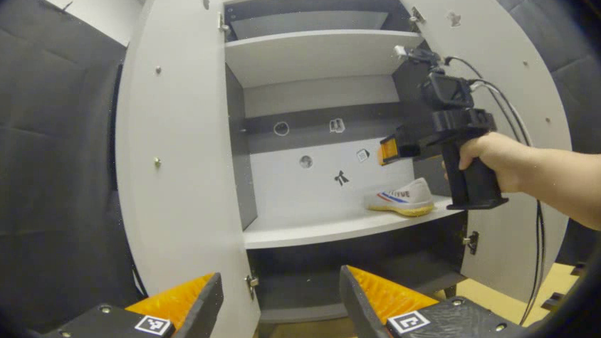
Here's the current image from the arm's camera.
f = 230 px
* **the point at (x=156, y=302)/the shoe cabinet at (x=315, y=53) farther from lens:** The shoe cabinet at (x=315, y=53)
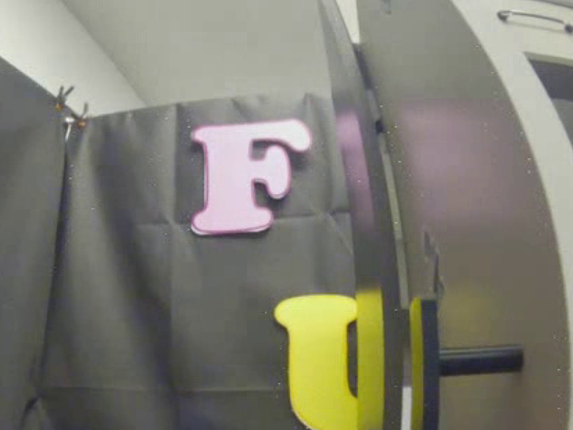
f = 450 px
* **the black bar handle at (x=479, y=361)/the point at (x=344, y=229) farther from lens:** The point at (x=344, y=229)
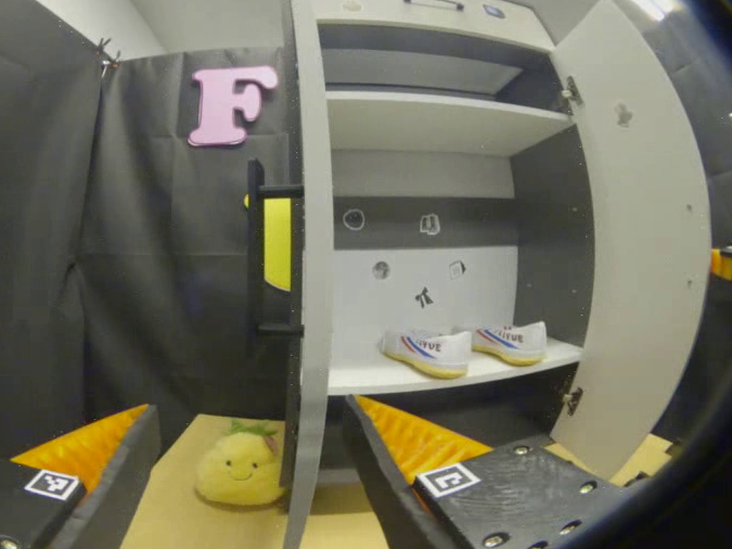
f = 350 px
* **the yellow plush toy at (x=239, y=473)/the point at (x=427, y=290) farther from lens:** The point at (x=427, y=290)
